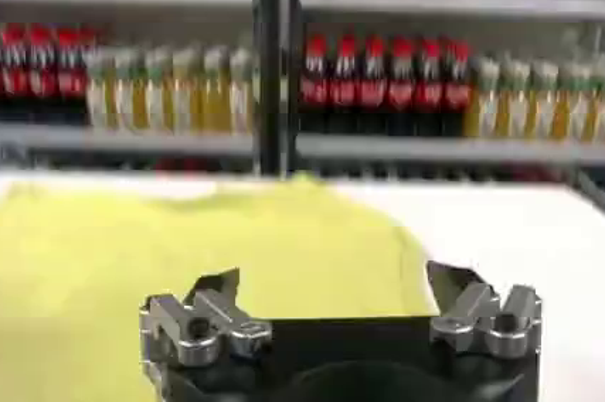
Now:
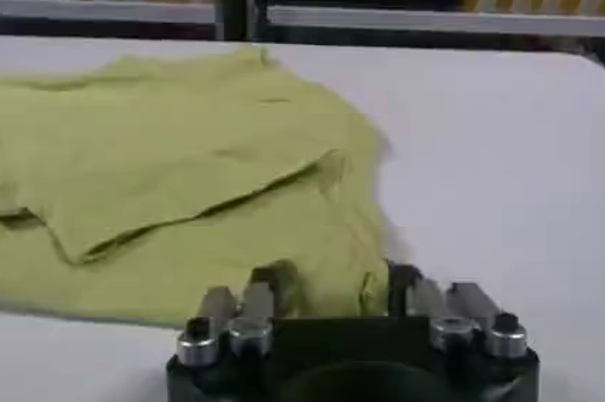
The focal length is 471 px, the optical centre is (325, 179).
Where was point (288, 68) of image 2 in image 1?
[332, 200]
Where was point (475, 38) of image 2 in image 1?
[477, 163]
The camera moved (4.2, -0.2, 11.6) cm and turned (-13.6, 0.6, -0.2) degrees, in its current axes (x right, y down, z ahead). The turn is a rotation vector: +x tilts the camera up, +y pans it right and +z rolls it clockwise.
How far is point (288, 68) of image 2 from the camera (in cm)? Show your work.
Match in image 1: (332, 200)
Lens distortion: small
Corrected for the turn = (332, 200) rotated by (13.6, -0.6, 0.2) degrees = (327, 87)
Disparity in x = 327 - 288 = 39 px
Pixels from centre = 327 - 325 = 2 px
Depth = (focal length * move right - pixels from centre * move ahead) / disparity = (471 * 4.2 - 2 * 11.6) / 39 = (1978.2 - 23.2) / 39 = 1955 / 39 = 50.1 cm
